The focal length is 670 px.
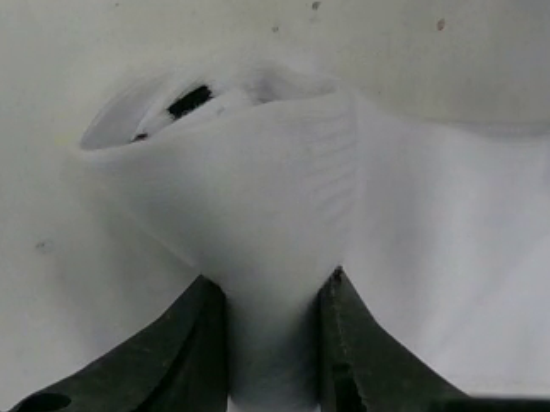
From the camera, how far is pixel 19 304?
0.15 meters

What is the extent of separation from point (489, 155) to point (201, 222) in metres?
0.08

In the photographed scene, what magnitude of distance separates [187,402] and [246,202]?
0.198ft

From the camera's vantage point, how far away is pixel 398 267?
0.17 metres

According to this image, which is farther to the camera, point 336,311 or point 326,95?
point 326,95

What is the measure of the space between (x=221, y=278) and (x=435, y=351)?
0.251 feet

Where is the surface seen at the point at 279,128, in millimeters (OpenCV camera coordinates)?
(1, -17, 142)

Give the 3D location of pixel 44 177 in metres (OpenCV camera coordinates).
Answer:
(-0.047, -0.006, 0.138)

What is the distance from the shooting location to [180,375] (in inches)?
3.44

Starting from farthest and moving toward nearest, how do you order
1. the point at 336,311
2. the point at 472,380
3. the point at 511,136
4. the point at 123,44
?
the point at 472,380 → the point at 511,136 → the point at 123,44 → the point at 336,311

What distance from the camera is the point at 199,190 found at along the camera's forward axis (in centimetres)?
14.0

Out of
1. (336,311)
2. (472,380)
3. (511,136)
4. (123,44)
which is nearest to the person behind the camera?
(336,311)

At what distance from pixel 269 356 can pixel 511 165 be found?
82mm

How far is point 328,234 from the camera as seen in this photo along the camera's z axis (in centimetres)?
15.6

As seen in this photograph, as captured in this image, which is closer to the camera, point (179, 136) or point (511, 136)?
point (179, 136)

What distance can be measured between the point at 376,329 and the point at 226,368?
4.5 cm

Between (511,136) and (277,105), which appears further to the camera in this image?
(511,136)

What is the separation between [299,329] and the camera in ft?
0.47

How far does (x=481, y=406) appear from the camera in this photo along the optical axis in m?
0.03

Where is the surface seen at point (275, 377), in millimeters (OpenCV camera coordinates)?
(0, 36, 141)

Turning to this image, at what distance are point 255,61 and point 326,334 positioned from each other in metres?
0.06

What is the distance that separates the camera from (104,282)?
15.1cm

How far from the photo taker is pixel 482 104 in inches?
6.45
